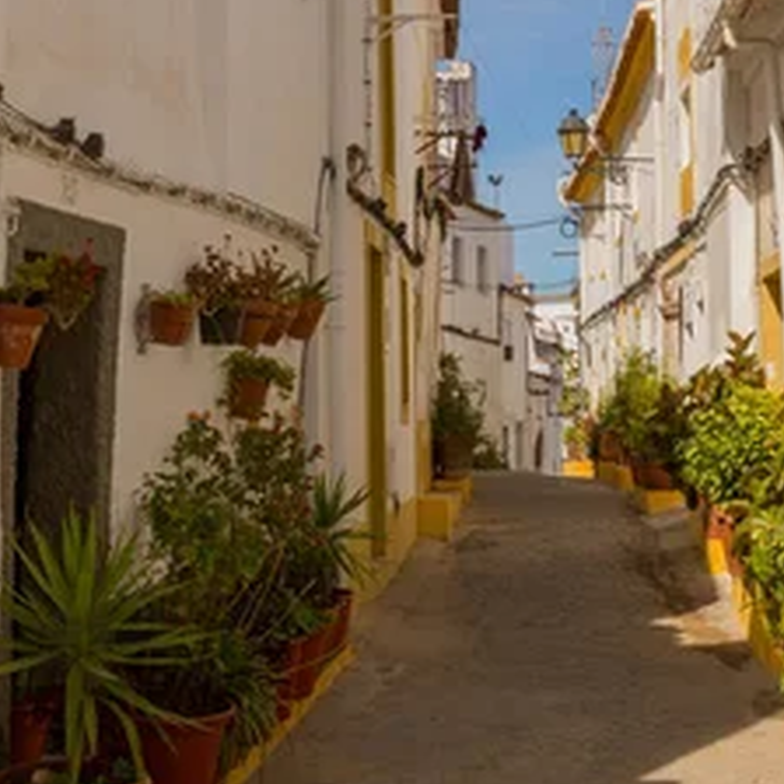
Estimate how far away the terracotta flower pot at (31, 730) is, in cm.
711.3
